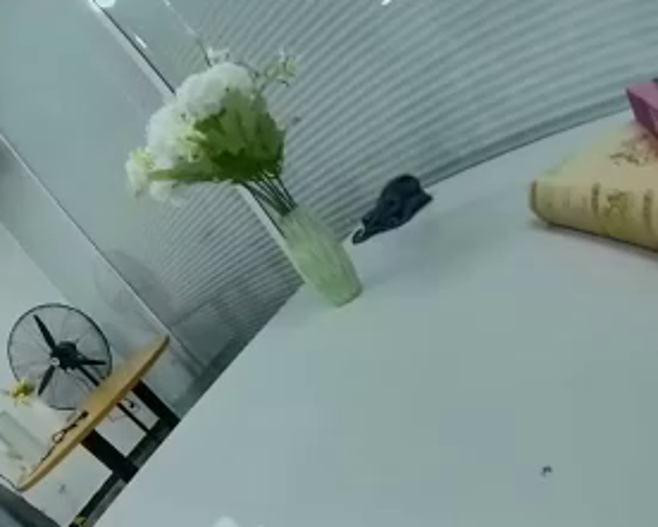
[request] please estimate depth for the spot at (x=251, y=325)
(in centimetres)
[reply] ~143.4 centimetres.
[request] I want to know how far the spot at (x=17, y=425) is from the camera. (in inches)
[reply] ~41.1 inches.
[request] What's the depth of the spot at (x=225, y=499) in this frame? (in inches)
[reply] ~8.8 inches.
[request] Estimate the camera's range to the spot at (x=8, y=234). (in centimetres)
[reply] ~235.7 centimetres.
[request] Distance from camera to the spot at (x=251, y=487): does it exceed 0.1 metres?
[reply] Yes.
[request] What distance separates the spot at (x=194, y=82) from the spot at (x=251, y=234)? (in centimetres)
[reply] ~85.5 centimetres.
